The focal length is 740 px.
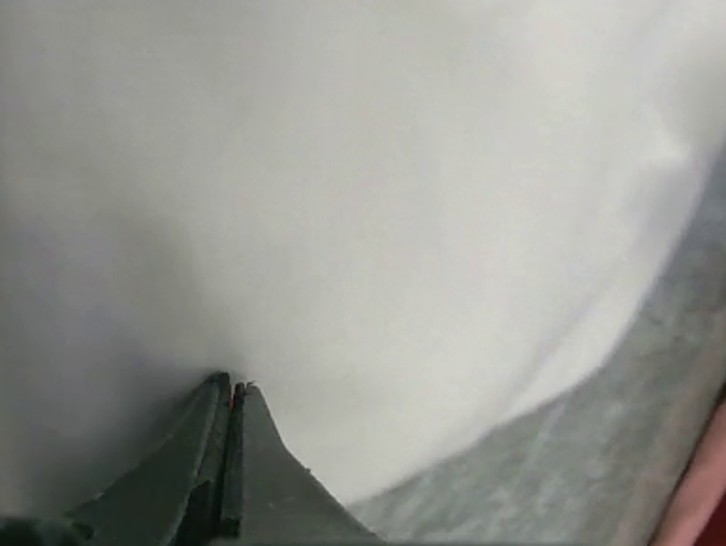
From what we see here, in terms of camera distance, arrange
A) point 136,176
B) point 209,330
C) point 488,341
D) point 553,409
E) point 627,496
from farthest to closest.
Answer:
1. point 627,496
2. point 553,409
3. point 488,341
4. point 209,330
5. point 136,176

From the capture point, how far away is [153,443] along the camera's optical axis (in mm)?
149

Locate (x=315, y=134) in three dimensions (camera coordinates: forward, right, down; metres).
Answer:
(0.149, -0.010, -0.027)

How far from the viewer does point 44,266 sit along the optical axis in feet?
0.398

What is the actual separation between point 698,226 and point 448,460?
18.0 cm

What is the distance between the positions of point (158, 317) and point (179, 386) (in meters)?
0.018

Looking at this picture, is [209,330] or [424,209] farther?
[424,209]

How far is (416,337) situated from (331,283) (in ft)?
0.120

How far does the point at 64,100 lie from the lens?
0.374ft

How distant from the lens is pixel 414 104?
0.542ft

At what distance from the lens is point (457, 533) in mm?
306

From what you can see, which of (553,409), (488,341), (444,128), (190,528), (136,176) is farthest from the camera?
(553,409)

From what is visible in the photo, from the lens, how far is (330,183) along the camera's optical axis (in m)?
0.156

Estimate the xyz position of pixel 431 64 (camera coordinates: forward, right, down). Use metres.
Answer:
(0.164, 0.014, -0.045)

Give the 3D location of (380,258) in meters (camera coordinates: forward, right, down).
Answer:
(0.174, 0.004, -0.003)

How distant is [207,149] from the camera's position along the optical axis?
0.437ft

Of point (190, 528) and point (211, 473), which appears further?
point (211, 473)

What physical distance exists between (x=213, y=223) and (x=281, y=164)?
0.71 inches

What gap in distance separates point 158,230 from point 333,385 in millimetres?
66

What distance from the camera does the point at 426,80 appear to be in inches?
6.50

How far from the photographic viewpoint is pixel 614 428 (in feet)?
1.285

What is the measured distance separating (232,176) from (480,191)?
75mm

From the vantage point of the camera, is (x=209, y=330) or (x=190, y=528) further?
(x=209, y=330)
